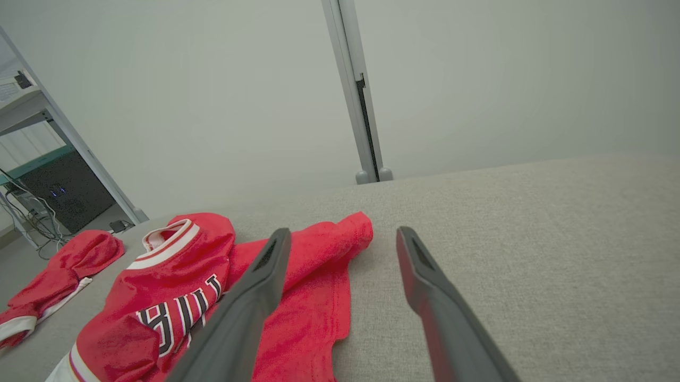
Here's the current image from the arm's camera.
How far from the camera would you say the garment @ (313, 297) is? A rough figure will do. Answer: The garment @ (313, 297) appears at a camera distance of 24 cm.
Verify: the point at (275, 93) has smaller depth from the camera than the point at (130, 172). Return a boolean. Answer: True
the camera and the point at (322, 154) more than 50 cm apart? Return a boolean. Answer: True
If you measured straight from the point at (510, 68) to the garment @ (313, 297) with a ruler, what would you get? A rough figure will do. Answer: distance from the point at (510, 68) to the garment @ (313, 297) is roughly 66 cm
